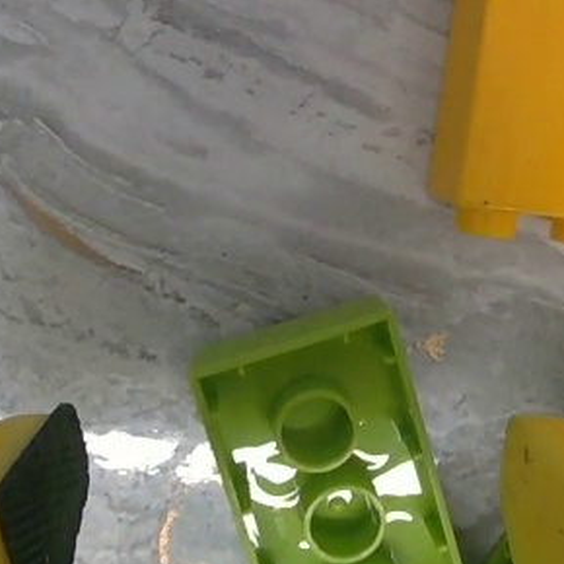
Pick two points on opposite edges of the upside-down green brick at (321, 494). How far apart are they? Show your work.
Real size ≈ 3.2 cm
Opposite edges: (235, 518), (434, 463)
Size in pixels = √((434 - 235)² + (518 - 463)²) = 206 px
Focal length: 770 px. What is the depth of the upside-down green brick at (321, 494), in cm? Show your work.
Depth = focal length · real size / size in pixels = 770 · 3.2 / 206 = 12.0 cm
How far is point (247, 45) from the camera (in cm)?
12.0
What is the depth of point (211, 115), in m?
0.120
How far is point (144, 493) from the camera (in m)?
0.127
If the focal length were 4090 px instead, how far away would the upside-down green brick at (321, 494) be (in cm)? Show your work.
Depth = focal length · real size / size in pixels = 4090 · 3.2 / 206 = 63.5 cm
